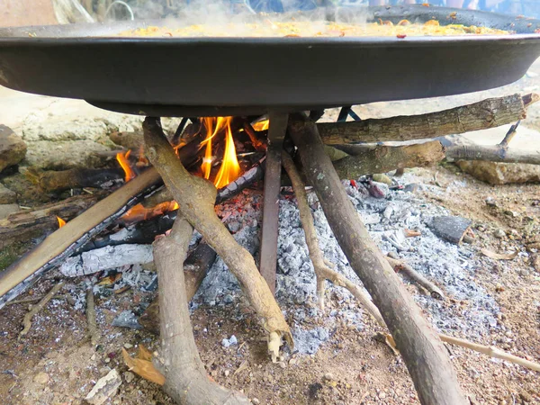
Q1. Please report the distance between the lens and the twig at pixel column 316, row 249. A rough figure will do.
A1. 31in.

